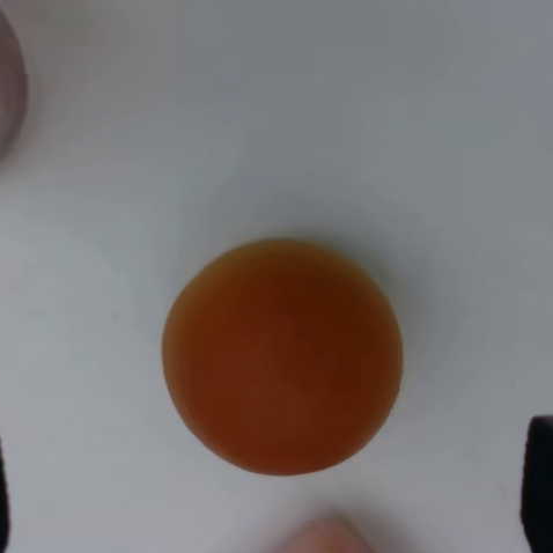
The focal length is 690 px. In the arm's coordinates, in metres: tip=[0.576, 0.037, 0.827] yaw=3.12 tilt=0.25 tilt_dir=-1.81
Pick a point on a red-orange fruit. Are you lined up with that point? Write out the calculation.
Red-orange fruit: at (282, 347)
Going straight down, the gripper lands at: (241, 358)
Offset right in the picture ≈ 0.011 m
Offset up in the picture ≈ 0.002 m
Picture right, in the arm's axes = (cos(yaw), sin(yaw)) = (cos(3.12), sin(3.12)) = (-1.000, 0.022)
Picture up, in the arm's axes = (-sin(yaw), cos(yaw)) = (-0.022, -1.000)
Move = offset right * picture right + offset up * picture up = 0.011 * (-1.000, 0.022) + 0.002 * (-0.022, -1.000) = (-0.011, -0.002) m
Goal = tip + move = (0.576, 0.037) + (-0.011, -0.002) = (0.565, 0.035) m
Distance to move = sqrt((-0.011)^2 + (-0.002)^2) = 0.011 m
Lined up (within 0.02 m)? 0.011 < 0.02, so yes
